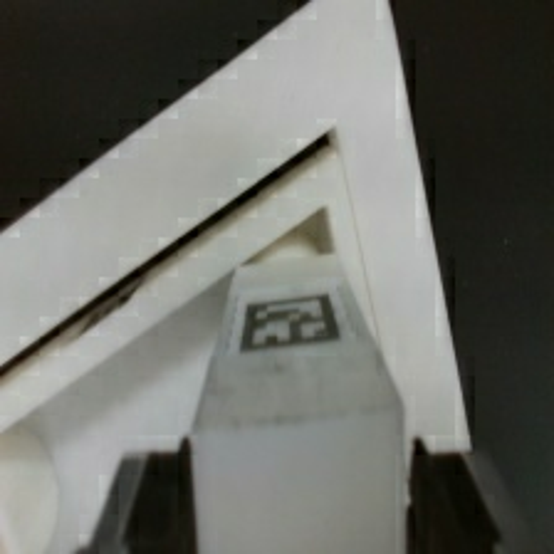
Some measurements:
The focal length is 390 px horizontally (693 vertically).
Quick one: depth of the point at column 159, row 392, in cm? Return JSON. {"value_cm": 15}
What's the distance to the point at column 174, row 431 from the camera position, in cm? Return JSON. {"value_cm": 15}
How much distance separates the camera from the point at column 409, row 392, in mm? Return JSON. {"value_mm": 120}
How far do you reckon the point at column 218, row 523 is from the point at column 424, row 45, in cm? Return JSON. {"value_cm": 12}
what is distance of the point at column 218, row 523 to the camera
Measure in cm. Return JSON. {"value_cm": 6}
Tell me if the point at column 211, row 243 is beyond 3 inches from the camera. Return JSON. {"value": true}
